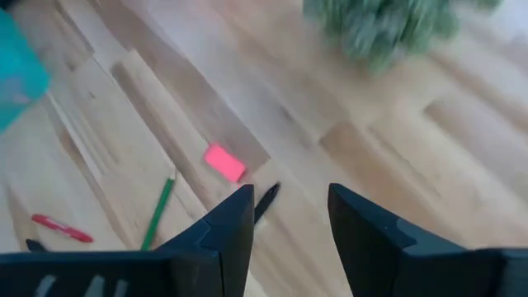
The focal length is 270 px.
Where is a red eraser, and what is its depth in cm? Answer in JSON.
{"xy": [219, 159], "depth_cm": 28.3}
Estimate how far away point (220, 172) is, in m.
0.281
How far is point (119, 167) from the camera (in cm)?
30.7
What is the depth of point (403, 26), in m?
0.179
